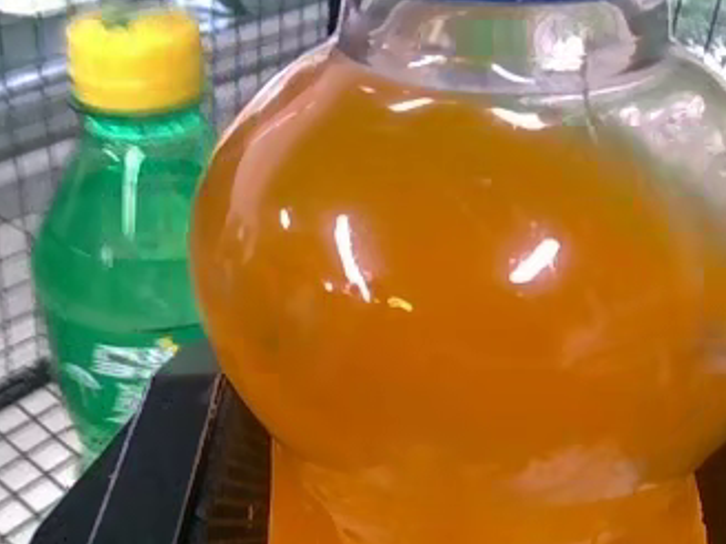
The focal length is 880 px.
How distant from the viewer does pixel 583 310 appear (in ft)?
0.21

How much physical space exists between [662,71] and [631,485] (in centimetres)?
3.4

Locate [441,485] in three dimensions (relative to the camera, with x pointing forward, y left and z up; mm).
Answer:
(71, -6, -17)

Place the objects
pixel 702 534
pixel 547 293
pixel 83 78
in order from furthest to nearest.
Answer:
pixel 83 78
pixel 702 534
pixel 547 293

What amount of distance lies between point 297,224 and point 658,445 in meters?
0.03

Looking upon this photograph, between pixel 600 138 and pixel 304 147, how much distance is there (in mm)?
23

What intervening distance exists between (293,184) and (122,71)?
0.13m

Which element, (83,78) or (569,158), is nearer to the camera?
(569,158)

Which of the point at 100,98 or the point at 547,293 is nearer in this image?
the point at 547,293

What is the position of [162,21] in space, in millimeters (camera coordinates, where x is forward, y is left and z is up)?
(200, 46, 57)

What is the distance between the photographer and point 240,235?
7.0 cm

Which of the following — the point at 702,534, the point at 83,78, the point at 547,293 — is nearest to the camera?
the point at 547,293

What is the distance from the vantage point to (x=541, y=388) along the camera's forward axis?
65 millimetres

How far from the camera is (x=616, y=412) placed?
66 mm

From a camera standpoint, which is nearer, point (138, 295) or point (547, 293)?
point (547, 293)

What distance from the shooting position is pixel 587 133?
6.7cm

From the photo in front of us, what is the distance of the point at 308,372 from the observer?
0.07m

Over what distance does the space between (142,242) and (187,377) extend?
126 millimetres

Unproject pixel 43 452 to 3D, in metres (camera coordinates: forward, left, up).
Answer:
(0.295, 0.110, -0.062)

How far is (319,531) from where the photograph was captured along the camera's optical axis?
8.2 cm

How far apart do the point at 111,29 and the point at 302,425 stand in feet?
0.47

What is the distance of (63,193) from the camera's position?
203 mm

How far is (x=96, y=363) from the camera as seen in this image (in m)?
0.20
